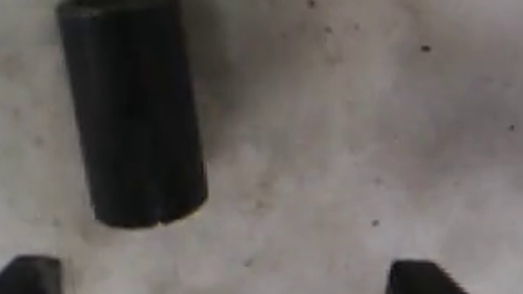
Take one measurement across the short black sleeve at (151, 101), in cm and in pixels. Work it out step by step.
Actual size ≈ 1.7 cm
Endpoints: (75, 114), (193, 95)
Size in pixels = √((193 - 75)² + (114 - 95)²) = 120 px
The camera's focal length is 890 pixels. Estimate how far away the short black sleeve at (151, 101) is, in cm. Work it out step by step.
Depth = focal length · actual size / size in pixels = 890 · 1.7 / 120 = 12.6 cm
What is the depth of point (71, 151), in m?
0.143
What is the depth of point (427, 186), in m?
0.149
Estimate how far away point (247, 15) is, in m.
0.139
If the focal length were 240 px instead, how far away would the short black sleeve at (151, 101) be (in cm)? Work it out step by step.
Depth = focal length · actual size / size in pixels = 240 · 1.7 / 120 = 3.4 cm
